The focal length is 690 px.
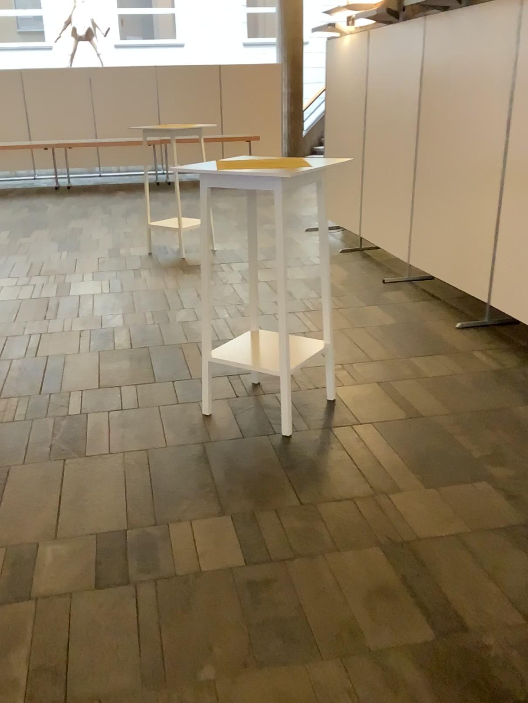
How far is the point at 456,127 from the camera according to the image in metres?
4.73

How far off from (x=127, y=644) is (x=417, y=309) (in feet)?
11.6

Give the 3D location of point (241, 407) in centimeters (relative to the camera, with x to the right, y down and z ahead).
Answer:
(-11, 28, 347)

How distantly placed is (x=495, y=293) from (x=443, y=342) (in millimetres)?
494

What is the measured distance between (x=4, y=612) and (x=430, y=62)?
4.58 metres

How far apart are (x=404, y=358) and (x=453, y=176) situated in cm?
153

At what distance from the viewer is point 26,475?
9.44 feet

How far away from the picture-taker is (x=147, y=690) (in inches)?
71.4

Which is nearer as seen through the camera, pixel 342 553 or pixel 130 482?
pixel 342 553

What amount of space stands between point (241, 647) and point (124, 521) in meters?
0.79

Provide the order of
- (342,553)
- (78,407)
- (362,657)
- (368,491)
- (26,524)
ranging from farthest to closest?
(78,407) > (368,491) > (26,524) > (342,553) > (362,657)

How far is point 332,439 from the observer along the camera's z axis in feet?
10.3

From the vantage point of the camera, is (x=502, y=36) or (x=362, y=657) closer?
(x=362, y=657)

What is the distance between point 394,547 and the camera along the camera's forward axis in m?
2.39

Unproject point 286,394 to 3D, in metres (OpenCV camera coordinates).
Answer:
(0.10, 0.19, 3.13)

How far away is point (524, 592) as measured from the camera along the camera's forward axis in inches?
85.0

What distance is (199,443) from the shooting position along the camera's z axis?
314cm

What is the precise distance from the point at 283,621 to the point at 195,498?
2.51ft

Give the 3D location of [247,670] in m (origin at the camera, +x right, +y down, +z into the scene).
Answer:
(-0.04, 0.88, 1.87)

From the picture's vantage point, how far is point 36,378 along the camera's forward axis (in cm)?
389

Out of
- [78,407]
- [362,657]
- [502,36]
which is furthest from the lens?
[502,36]

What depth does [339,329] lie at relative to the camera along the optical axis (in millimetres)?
4628

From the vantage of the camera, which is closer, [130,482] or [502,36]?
[130,482]
